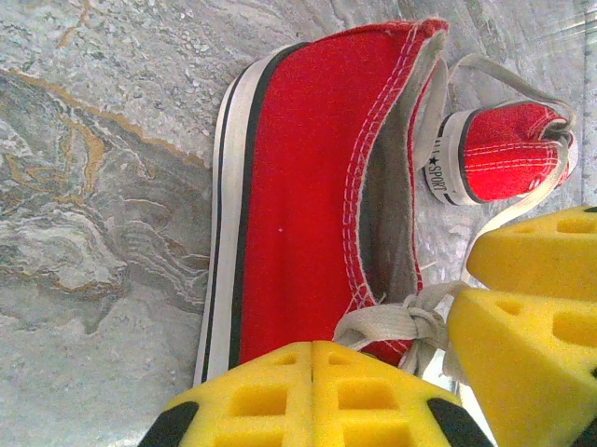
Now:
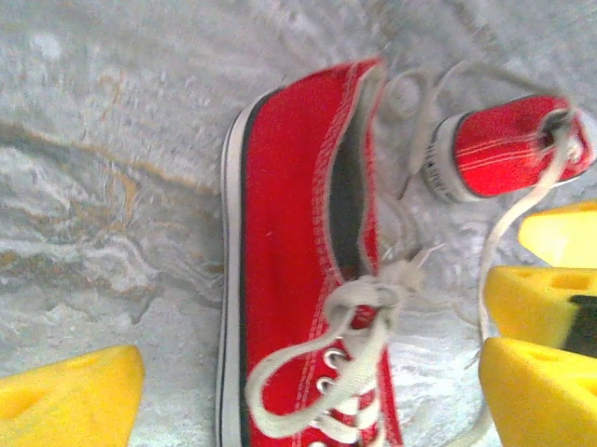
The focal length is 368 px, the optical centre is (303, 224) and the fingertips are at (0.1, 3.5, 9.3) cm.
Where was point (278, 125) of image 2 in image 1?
[306, 89]
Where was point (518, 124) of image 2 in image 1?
[521, 129]
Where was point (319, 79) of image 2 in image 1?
[367, 37]
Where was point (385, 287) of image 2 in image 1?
[422, 313]
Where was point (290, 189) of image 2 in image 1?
[314, 173]
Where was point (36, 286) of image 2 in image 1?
out of view
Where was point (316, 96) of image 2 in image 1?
[361, 57]
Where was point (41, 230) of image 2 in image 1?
out of view
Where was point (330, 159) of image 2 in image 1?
[373, 141]
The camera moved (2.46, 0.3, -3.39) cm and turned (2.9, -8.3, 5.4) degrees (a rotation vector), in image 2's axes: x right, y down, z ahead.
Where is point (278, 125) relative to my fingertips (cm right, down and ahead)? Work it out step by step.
Match in image 1: (306, 89)
Lens distortion: small
Corrected for the turn = (306, 89) rotated by (-2.9, 8.3, -5.4) degrees = (347, 106)
Disparity in x = 347 - 278 = 69 px
Pixels from centre = 347 - 303 = 44 px
Depth = (focal length × move right - pixels from centre × move ahead) / disparity = (368 × 2.46 - 44 × (-3.39)) / 69 = (905.28 - (-149.16)) / 69 = 1054.44 / 69 = 15.3 cm
Right of the camera = (x - centre x) × depth / focal length = (278 - 303) × 15.3 / 368 = -1.0 cm
Down from the camera = (y - centre y) × depth / focal length = (125 - 224) × 15.3 / 368 = -4.1 cm
Offset = (right, down, depth) - fingertips = (-1.0, -4.1, 15.3) - (0.1, 3.5, 9.3) = (-1.1, -7.6, 6.0) cm
Is that point where the fingertips would close? no
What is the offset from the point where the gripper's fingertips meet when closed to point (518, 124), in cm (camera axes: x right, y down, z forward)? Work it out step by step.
Match in image 1: (521, 129)
Lens distortion: small
Corrected for the turn = (521, 129) rotated by (-2.9, 8.3, -5.4) degrees = (586, 116)
Disparity in x = 586 - 518 = 68 px
Pixels from centre = 586 - 303 = 283 px
Depth = (focal length × move right - pixels from centre × move ahead) / disparity = (368 × 2.46 - 283 × (-3.39)) / 68 = (905.28 - (-959.37)) / 68 = 1864.65 / 68 = 27.4 cm
Right of the camera ≈ 16.3 cm
Down from the camera ≈ -7.5 cm
Offset = (right, down, depth) - fingertips = (16.3, -7.5, 27.4) - (0.1, 3.5, 9.3) = (16.2, -11.0, 18.1) cm
Is that point where the fingertips would close? no
